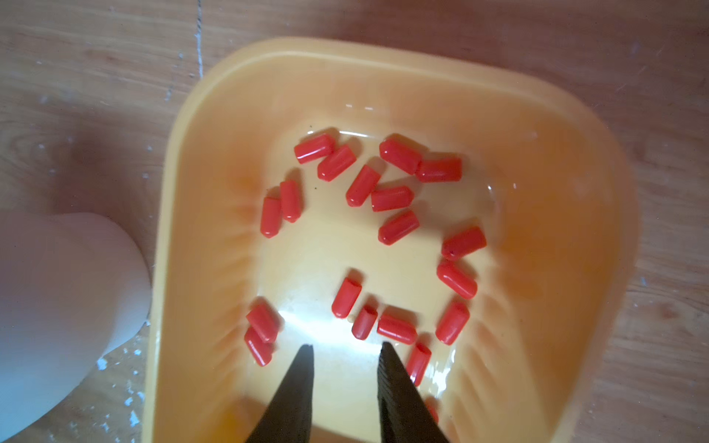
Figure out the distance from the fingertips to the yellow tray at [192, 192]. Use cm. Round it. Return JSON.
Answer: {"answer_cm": 9}
